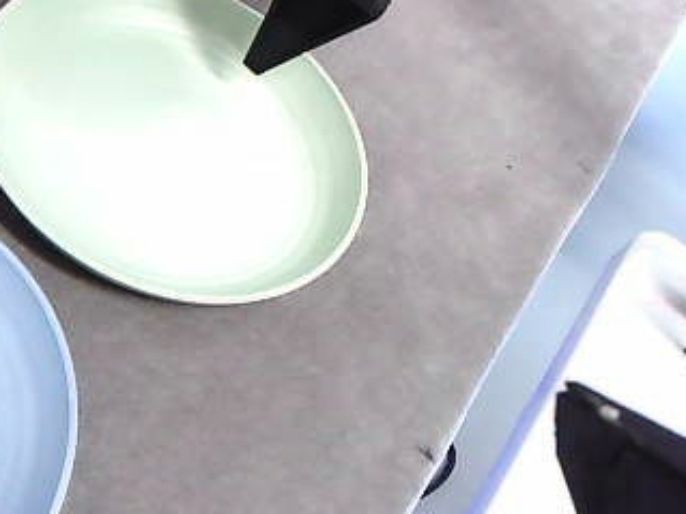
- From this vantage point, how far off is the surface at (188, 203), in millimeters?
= 464
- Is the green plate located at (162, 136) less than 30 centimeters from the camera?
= no
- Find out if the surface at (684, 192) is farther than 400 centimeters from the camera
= no
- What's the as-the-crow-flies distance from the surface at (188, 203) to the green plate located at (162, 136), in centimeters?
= 4.0
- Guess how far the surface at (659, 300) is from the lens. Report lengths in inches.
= 22.8
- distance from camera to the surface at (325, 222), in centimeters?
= 49.6
